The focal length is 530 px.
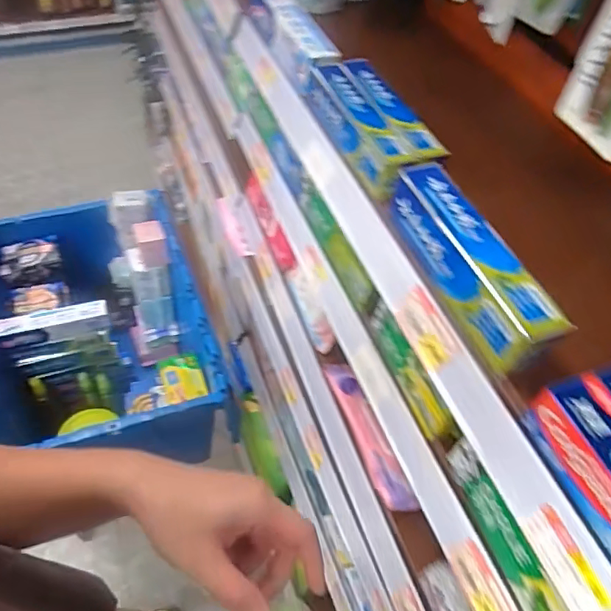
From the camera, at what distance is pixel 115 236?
1.362 meters

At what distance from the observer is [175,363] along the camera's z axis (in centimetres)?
107.9

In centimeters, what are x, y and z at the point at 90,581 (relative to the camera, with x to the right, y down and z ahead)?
(-20.0, 25.7, 48.3)

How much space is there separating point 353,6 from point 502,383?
68.1cm

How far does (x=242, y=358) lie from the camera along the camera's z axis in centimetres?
148.4

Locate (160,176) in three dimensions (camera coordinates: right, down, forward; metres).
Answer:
(-0.677, -0.599, 2.450)

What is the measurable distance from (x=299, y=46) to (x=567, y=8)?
281 millimetres

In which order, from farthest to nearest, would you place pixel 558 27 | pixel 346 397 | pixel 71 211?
pixel 71 211 → pixel 346 397 → pixel 558 27

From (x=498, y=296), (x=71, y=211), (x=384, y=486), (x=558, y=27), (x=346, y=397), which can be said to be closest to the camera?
(x=498, y=296)

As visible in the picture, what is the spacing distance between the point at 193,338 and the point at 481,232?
1.022 m

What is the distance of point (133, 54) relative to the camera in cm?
223.1

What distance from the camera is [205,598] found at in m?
1.451

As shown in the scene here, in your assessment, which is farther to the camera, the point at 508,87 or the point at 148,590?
the point at 148,590

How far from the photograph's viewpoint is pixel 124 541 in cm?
150.8

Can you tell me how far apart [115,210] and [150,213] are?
86mm

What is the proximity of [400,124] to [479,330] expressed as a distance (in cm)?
24.5

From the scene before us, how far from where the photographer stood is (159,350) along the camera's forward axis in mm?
1382

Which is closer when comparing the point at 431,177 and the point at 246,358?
the point at 431,177

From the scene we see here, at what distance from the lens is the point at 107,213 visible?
4.226ft

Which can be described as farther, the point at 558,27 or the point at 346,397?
the point at 346,397

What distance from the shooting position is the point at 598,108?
0.401m

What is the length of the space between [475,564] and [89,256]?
1.189 metres

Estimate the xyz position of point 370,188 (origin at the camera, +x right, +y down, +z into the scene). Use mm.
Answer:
(64, -115, 533)
